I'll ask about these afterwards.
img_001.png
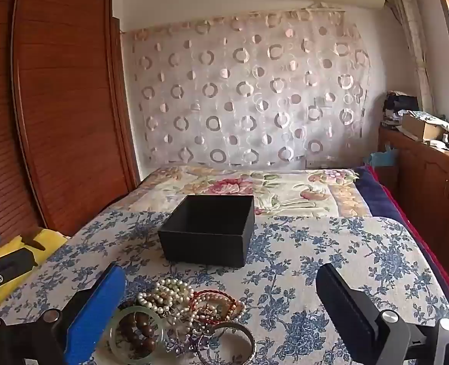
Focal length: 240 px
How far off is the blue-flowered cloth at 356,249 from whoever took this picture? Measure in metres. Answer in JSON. {"answer_m": 0.324}
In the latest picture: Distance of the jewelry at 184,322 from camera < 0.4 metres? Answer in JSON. {"answer": true}
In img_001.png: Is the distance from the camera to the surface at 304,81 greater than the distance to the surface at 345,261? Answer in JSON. {"answer": true}
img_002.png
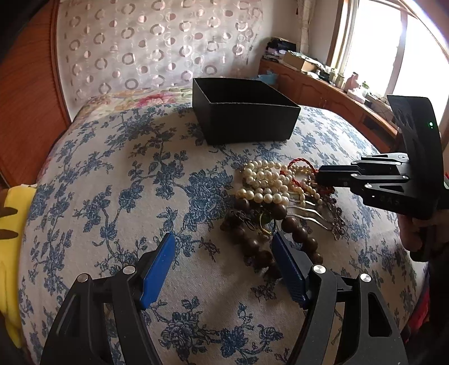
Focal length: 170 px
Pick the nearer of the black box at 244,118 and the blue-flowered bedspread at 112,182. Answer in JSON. {"answer": "blue-flowered bedspread"}
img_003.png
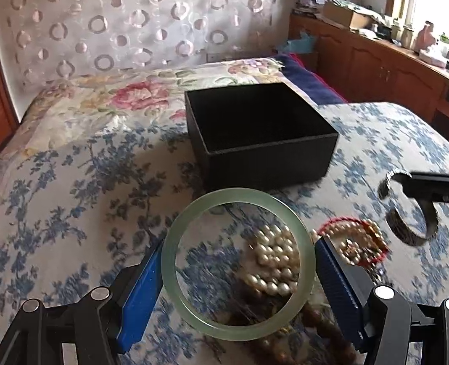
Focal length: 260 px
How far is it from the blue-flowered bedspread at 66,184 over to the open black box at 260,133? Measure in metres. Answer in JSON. {"answer_m": 0.237}
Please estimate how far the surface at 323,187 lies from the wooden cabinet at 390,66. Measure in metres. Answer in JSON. {"answer_m": 1.415}
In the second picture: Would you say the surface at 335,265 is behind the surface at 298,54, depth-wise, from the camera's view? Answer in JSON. {"answer": false}
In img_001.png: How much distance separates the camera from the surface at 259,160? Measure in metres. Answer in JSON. {"answer_m": 2.253}
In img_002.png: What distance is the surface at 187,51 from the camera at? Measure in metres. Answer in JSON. {"answer_m": 1.429}
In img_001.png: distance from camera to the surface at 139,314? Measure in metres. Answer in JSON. {"answer_m": 0.225}
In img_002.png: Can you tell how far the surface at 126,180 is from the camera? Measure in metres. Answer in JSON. {"answer_m": 0.162}
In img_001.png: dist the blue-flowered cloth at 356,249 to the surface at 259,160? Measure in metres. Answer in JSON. {"answer_m": 1.959}
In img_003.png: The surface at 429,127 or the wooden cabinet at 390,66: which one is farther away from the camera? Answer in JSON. {"answer": "wooden cabinet at 390,66"}
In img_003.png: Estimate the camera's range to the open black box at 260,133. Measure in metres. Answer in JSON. {"answer_m": 0.306}
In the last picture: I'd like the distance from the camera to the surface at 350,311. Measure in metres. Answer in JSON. {"answer_m": 0.070}
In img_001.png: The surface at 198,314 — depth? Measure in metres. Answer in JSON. {"answer_m": 0.242}
